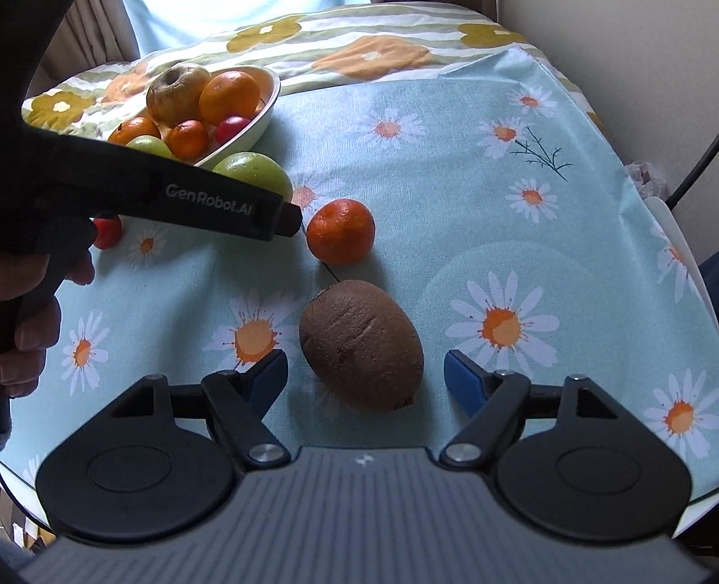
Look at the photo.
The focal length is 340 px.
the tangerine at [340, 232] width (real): 4 cm
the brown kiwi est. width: 6 cm
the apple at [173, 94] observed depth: 24 cm
